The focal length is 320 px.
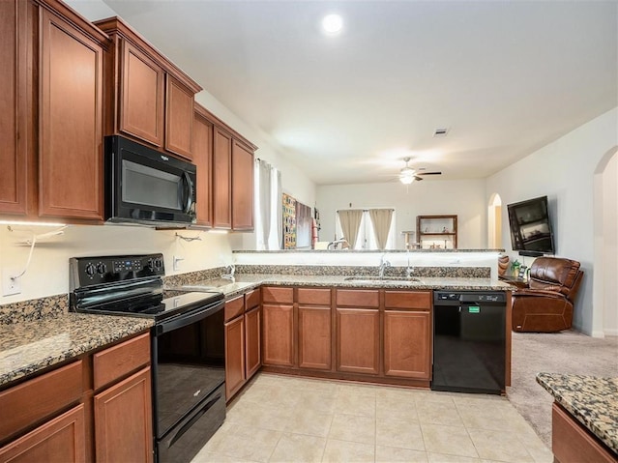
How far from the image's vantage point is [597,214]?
406cm

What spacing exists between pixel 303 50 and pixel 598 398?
254 cm

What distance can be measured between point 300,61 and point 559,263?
440 cm

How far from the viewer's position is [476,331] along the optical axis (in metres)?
2.58

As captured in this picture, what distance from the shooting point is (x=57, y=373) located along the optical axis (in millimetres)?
1144

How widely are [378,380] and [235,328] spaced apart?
52.8 inches

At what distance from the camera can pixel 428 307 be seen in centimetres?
267

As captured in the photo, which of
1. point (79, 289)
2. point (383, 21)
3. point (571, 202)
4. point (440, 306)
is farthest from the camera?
point (571, 202)

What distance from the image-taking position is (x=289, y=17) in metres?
2.09

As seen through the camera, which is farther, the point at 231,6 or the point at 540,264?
the point at 540,264

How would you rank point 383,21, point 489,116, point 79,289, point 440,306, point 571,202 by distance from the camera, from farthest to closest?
point 571,202, point 489,116, point 440,306, point 383,21, point 79,289

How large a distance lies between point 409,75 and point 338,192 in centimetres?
577

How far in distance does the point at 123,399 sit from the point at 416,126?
4.03 meters

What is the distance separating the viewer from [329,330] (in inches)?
114

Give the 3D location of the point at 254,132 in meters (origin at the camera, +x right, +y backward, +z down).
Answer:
(-0.71, -4.21, -1.29)

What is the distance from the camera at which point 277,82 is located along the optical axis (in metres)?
2.94

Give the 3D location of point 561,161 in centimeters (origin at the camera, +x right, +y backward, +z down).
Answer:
(369, -472, -102)

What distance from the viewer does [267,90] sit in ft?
10.2

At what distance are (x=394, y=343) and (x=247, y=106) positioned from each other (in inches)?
109

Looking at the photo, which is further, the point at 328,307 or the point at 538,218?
the point at 538,218

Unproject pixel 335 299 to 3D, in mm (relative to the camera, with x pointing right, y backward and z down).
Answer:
(232, -2867, 602)

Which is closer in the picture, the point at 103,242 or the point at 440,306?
the point at 103,242

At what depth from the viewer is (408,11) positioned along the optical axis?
2038mm
